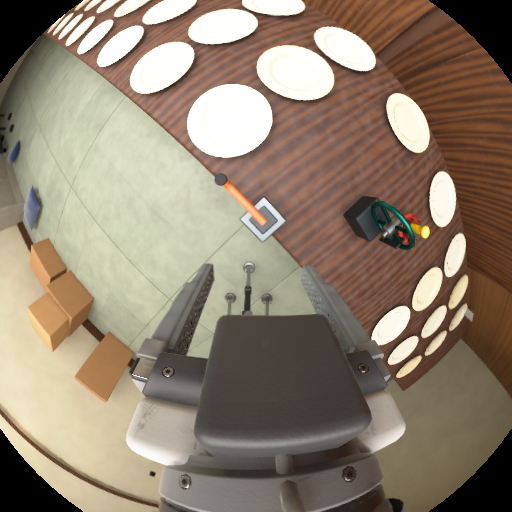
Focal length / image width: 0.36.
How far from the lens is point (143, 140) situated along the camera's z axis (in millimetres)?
1097

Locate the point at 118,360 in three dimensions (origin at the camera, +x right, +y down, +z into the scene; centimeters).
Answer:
(-170.8, 129.8, 160.4)

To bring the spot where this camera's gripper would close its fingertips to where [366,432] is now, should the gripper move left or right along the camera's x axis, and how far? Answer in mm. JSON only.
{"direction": "right", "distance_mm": 27}

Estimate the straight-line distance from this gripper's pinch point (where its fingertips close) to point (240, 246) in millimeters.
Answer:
1255

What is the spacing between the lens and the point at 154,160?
1.165 metres

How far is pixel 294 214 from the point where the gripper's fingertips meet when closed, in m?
0.441

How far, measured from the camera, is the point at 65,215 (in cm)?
125.4

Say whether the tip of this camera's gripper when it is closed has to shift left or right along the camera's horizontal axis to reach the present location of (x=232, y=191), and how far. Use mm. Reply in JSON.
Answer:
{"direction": "left", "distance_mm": 59}

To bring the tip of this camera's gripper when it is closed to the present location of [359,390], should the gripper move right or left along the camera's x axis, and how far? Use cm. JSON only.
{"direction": "right", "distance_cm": 1.8}

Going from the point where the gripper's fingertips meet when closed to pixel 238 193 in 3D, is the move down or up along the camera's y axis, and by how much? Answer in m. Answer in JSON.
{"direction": "up", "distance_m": 0.166}

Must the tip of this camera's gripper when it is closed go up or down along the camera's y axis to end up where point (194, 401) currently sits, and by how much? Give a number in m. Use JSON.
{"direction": "down", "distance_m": 0.026}

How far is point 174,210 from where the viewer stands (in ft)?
4.292

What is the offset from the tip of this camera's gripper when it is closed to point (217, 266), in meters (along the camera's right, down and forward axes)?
(-0.311, 0.069, 1.301)

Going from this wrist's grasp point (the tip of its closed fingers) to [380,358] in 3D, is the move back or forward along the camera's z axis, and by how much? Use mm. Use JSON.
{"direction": "back", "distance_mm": 105}

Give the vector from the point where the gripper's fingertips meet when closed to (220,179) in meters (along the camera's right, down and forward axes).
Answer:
(-0.083, -0.191, 0.228)

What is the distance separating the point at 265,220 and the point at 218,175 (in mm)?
158

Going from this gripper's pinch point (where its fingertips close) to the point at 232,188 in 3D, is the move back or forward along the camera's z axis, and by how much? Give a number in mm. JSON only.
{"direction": "forward", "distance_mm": 256}

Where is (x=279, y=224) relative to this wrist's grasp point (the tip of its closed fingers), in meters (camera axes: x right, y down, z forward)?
(0.063, -0.103, 0.342)
